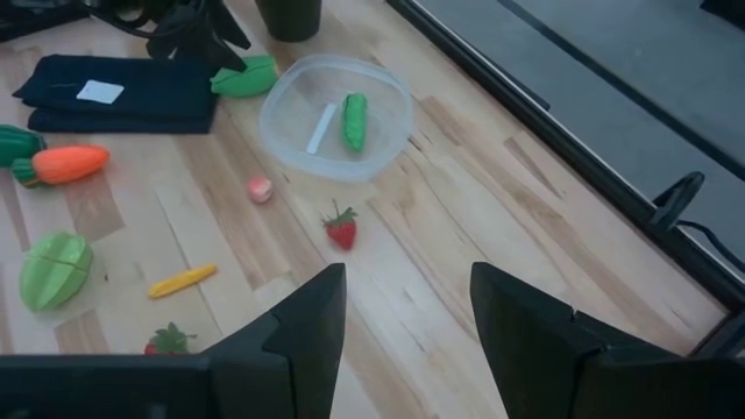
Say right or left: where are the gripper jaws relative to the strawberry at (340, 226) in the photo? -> Right.
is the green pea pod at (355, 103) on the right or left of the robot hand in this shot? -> Left.
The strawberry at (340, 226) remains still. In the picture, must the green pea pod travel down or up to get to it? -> Down.
